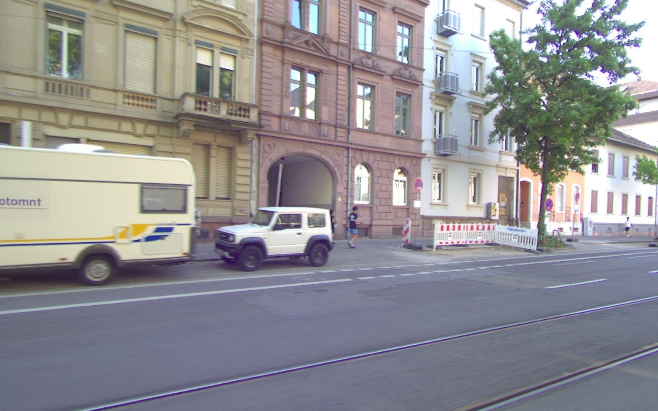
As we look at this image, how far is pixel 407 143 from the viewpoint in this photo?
2250cm

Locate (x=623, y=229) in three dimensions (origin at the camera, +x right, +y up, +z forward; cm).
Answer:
(2599, -208, 3626)

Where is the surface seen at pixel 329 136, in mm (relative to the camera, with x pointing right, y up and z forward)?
(42, 3178, 19542)

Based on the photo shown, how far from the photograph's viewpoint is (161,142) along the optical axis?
50.3 feet

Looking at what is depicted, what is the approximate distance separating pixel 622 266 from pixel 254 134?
1406 cm

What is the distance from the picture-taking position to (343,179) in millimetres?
20043

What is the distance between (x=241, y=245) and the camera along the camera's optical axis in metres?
11.3

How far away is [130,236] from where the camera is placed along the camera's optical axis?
902 cm

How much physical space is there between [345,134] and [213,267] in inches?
429

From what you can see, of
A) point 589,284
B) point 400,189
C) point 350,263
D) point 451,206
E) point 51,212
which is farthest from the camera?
point 451,206

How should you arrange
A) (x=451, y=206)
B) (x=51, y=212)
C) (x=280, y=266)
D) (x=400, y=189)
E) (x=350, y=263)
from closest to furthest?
1. (x=51, y=212)
2. (x=280, y=266)
3. (x=350, y=263)
4. (x=400, y=189)
5. (x=451, y=206)

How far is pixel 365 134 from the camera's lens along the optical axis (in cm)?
2081

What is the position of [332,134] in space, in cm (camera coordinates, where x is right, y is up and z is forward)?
(16, 325, 1959)

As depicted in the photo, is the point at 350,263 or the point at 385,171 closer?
the point at 350,263

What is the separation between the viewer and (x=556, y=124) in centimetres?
2031

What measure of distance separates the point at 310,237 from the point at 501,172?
764 inches

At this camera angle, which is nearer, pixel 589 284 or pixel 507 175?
pixel 589 284

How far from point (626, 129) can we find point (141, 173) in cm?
5616

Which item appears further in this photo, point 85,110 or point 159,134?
point 159,134

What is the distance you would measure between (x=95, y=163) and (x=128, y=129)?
22.0 feet

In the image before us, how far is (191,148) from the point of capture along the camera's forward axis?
16177 mm

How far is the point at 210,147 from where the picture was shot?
643 inches

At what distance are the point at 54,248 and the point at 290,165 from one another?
16.0 m
